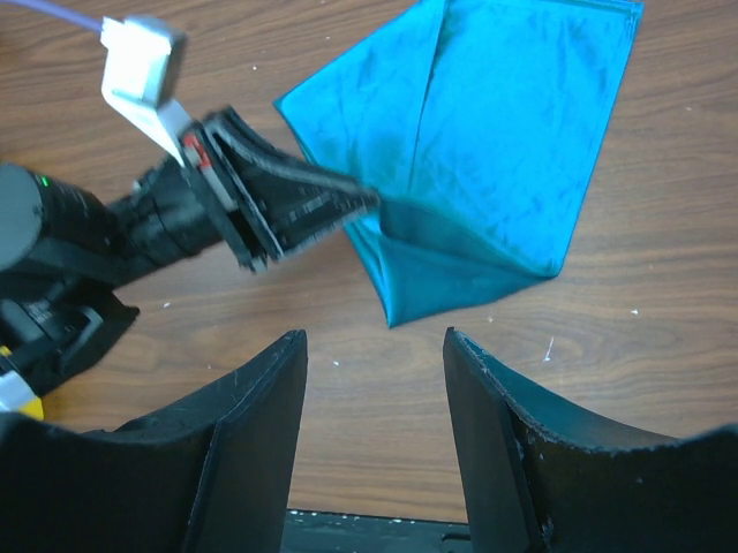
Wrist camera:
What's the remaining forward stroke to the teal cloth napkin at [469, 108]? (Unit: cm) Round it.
33 centimetres

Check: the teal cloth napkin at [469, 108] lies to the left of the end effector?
no

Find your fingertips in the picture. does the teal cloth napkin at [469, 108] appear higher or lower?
higher

